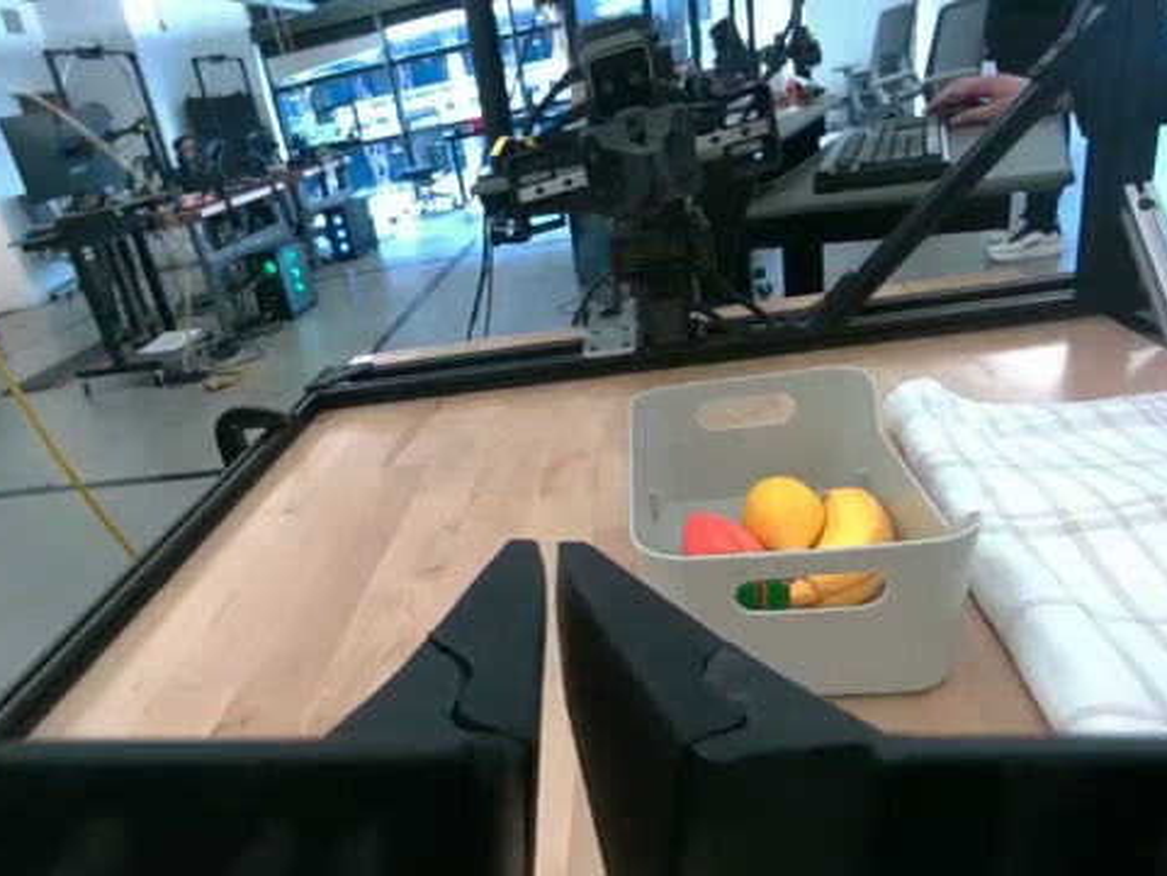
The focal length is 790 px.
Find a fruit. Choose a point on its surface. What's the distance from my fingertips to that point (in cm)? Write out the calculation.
Where the fingertips would meet: pixel (553, 583), depth ≈ 11.0 cm
Fruit: pixel (784, 512), depth ≈ 41.6 cm
Ahead = object depth − fingertip depth = 41.6 − 11.0 = 30.6 cm
Right of the fingertips ≈ 15.0 cm
Down from the fingertips ≈ 1.6 cm
Total distance = √(ahead² + right² + down²) = √(30.6² + 15.0² + 1.6²) = 34.1 cm
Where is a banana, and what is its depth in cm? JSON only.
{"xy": [859, 524], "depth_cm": 40.0}
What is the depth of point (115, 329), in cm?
430.9
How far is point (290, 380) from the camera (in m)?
3.782
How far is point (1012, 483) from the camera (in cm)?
41.6
